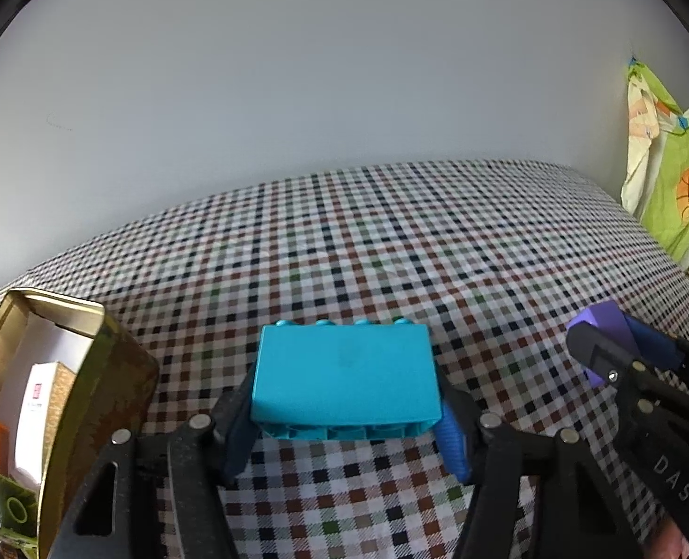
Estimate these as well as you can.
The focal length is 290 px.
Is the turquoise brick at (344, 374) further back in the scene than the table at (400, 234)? no
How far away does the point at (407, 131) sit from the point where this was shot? Somewhere near 29 cm.
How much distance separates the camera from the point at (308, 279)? About 18 cm from the camera.
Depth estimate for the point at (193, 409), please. Roughly 12 cm.
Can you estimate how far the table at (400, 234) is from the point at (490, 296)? I get 8 cm.
